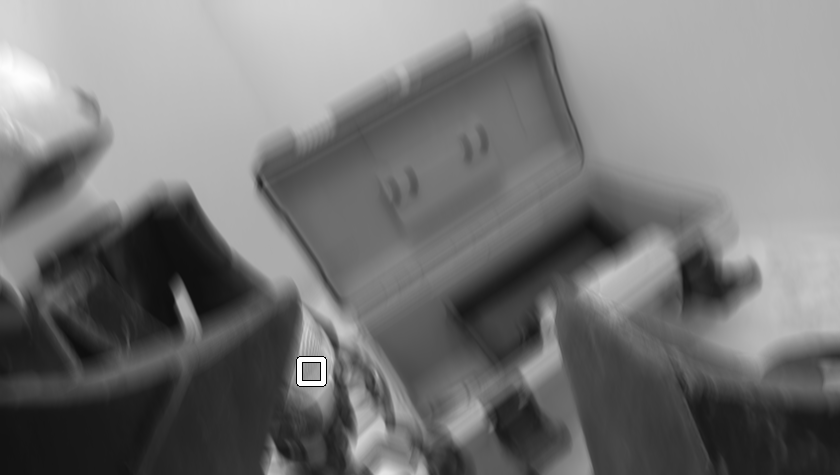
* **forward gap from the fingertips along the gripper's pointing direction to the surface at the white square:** 17 millimeters
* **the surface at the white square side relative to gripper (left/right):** left
